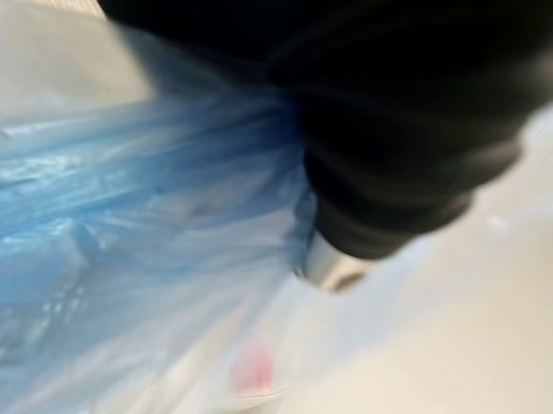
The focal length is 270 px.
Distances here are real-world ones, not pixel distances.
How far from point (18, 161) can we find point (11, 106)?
0.83 inches

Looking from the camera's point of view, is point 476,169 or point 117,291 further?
point 117,291

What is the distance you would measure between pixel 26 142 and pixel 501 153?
15.3cm

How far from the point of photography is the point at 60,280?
0.369ft

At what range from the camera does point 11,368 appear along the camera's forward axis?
0.10m

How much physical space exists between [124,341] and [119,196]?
0.07 m

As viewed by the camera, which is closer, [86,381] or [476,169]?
[476,169]

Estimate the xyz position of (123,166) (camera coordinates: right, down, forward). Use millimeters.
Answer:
(-67, -24, 116)

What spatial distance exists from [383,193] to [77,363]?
148 mm

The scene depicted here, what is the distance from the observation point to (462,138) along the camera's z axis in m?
0.07

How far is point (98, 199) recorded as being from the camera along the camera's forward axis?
11.4 centimetres

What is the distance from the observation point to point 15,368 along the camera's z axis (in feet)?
0.35

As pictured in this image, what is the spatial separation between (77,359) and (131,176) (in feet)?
0.28

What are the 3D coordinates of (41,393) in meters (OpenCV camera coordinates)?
(-0.102, 0.073, 0.113)

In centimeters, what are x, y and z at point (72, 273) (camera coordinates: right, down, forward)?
(-8.8, 2.2, 11.5)

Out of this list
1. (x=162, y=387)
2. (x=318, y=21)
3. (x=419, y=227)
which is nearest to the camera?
(x=318, y=21)

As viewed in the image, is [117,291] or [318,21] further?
[117,291]

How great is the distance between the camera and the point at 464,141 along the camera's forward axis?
0.223ft

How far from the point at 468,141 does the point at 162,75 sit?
12.1cm

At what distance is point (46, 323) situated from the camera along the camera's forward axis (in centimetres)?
11.1

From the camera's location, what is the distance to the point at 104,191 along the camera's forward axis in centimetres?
11.4

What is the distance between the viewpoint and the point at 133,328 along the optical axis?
0.13 meters

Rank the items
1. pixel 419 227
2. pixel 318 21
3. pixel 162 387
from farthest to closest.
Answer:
pixel 162 387
pixel 419 227
pixel 318 21
